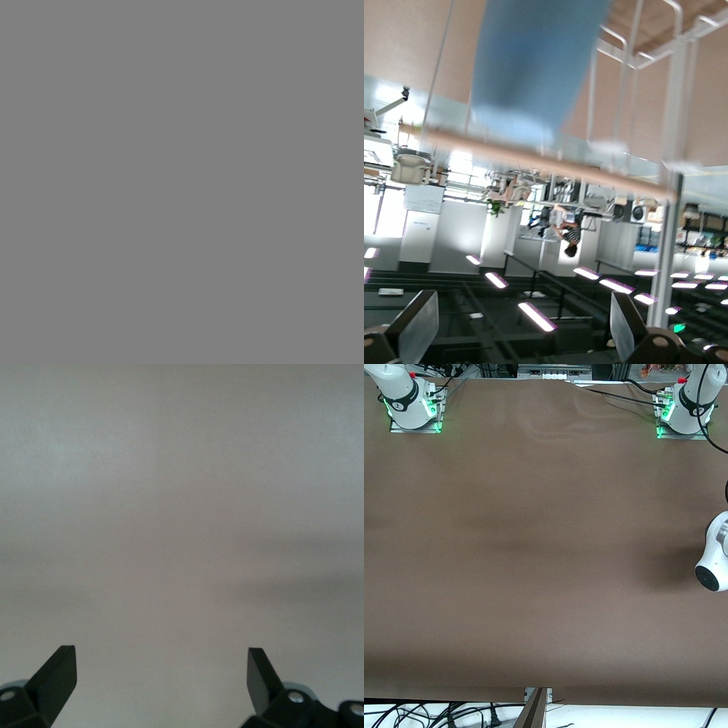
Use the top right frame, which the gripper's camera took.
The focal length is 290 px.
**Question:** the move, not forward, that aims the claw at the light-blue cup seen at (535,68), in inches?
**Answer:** 0.2 inches right, 5.2 inches up

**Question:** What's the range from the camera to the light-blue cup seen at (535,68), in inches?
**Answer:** 7.1 inches

